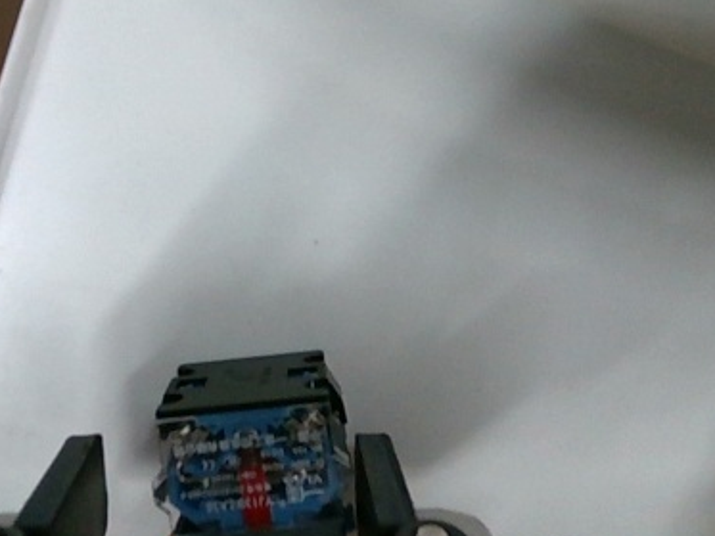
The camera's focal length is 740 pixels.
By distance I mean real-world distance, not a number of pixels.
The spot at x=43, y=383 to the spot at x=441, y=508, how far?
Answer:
about 9.1 centimeters
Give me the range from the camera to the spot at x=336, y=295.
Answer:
about 16.0 centimeters
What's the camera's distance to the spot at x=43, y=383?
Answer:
about 16.2 centimeters
